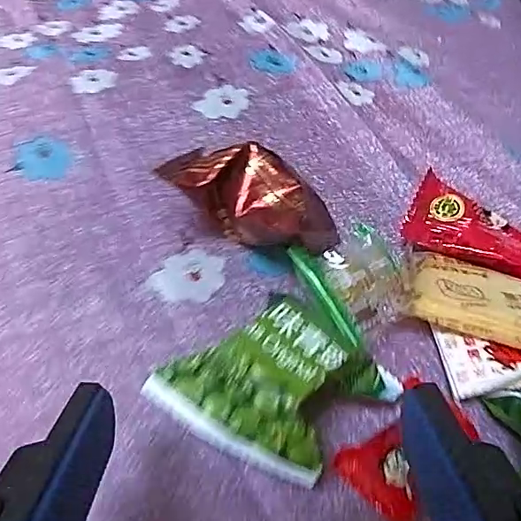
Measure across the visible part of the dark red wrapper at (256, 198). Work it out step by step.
Actual span ≈ 5.2 cm
Endpoints: (200, 149), (317, 251)
Span in the image = √((317 - 200)² + (251 - 149)²) = 155 px
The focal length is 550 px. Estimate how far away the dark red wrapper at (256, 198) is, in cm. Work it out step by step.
Distance = focal length × actual span / span in the image = 550 × 5.2 / 155 = 18.5 cm
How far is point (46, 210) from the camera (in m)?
0.199
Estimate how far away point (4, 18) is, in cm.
28.5
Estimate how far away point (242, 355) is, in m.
0.141
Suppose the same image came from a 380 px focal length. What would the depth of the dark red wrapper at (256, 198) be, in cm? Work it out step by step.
Distance = focal length × actual span / span in the image = 380 × 5.2 / 155 = 12.7 cm
